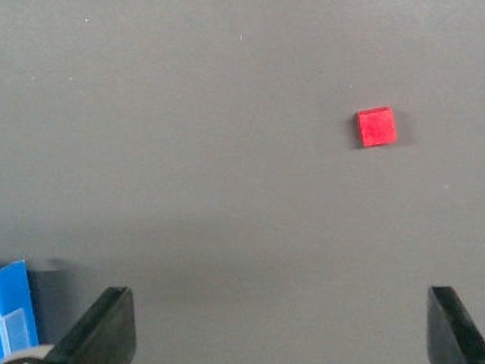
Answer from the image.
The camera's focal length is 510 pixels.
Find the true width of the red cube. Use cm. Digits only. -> 4.1
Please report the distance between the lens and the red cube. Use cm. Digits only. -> 57.2
